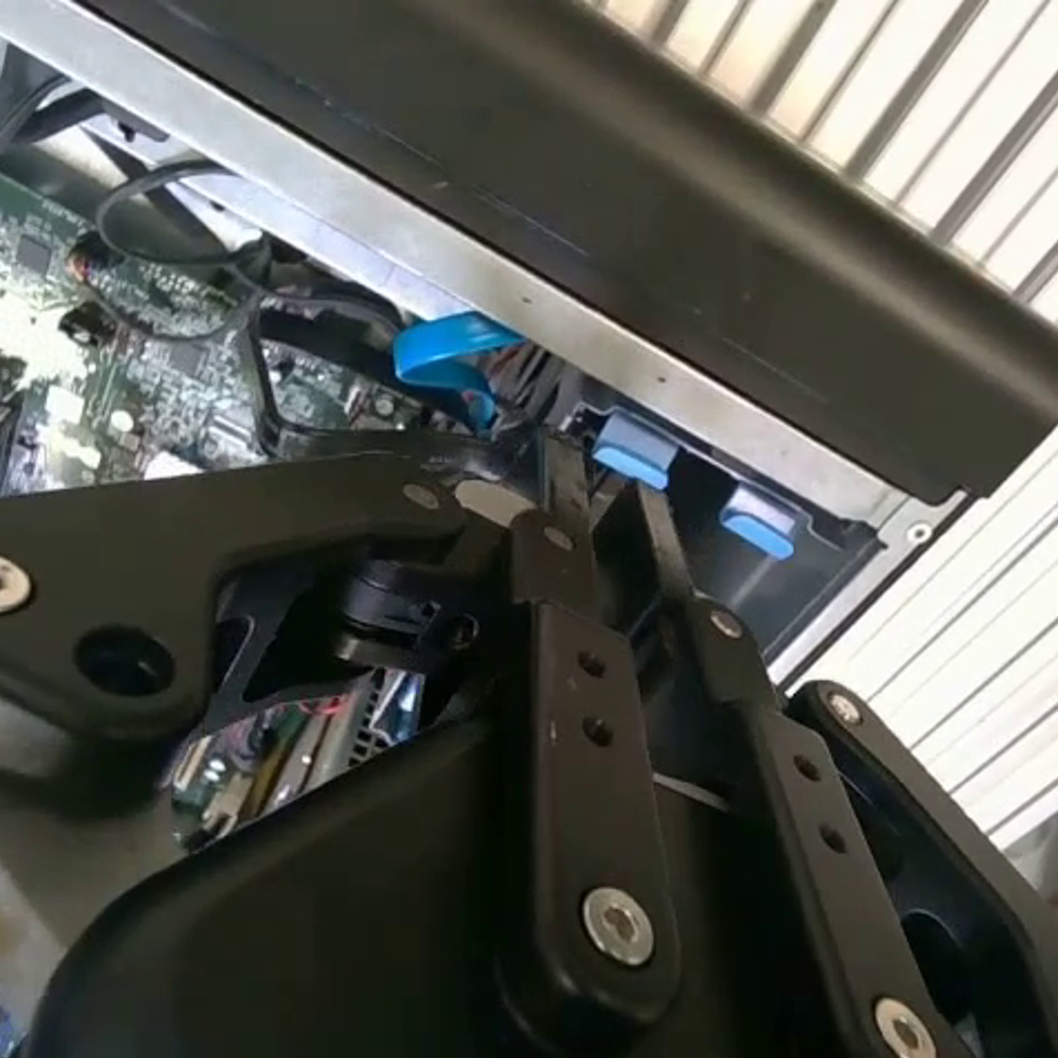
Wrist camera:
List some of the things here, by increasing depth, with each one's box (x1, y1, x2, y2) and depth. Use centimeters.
1. blue plastic latch: [393, 311, 525, 427], 17.2 cm
2. blue plastic latch: [593, 411, 678, 491], 18.2 cm
3. blue plastic latch: [720, 487, 800, 560], 18.7 cm
4. black cable: [13, 89, 104, 144], 19.2 cm
5. black cable: [96, 160, 262, 278], 21.5 cm
6. black cable: [93, 136, 216, 242], 30.6 cm
7. black cable: [231, 264, 405, 340], 30.6 cm
8. black cable: [80, 271, 258, 342], 31.6 cm
9. black cable: [258, 293, 473, 427], 32.2 cm

